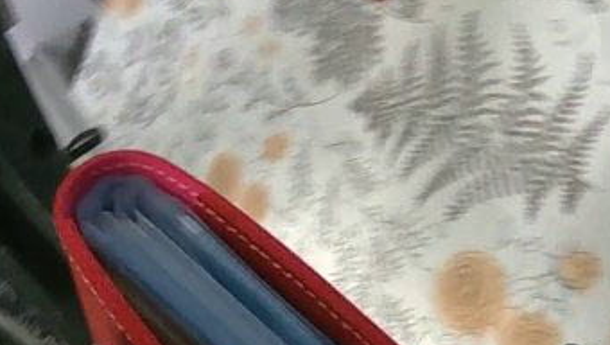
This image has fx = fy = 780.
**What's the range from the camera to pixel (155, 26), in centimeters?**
The camera is 63.1 cm from pixel (155, 26).

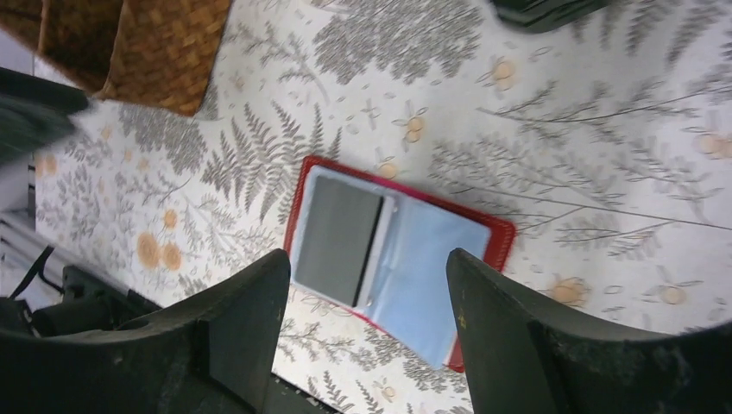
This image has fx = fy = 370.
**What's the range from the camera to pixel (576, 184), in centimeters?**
The camera is 20.5 cm from pixel (576, 184).

